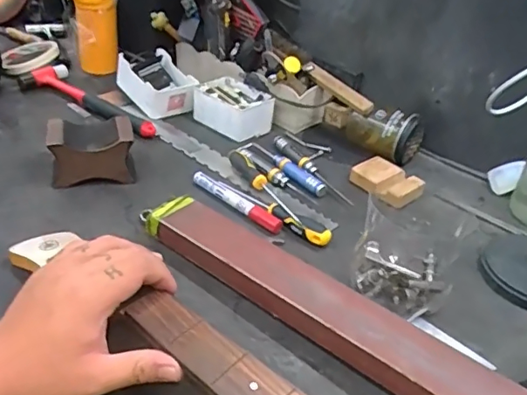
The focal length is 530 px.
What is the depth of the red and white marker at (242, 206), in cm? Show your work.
Edge pixels: (193, 174), (281, 230)
Physical size parallel to the image plane ~ 11.9 cm
Apparent size = sqrt((281 - 193)**2 + (230 - 174)**2) = 104 px
Depth = focal length * physical size / apparent size = 530 * 11.9 / 104 = 60.6 cm
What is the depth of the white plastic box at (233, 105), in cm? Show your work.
Edge pixels: (194, 91), (271, 127)
Physical size parallel to the image plane ~ 12.3 cm
Apparent size = sqrt((271 - 194)**2 + (127 - 91)**2) = 85 px
Depth = focal length * physical size / apparent size = 530 * 12.3 / 85 = 76.7 cm
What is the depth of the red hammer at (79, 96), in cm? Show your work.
Edge pixels: (19, 77), (156, 130)
Physical size parallel to the image plane ~ 21.6 cm
Apparent size = sqrt((156 - 19)**2 + (130 - 77)**2) = 147 px
Depth = focal length * physical size / apparent size = 530 * 21.6 / 147 = 77.9 cm
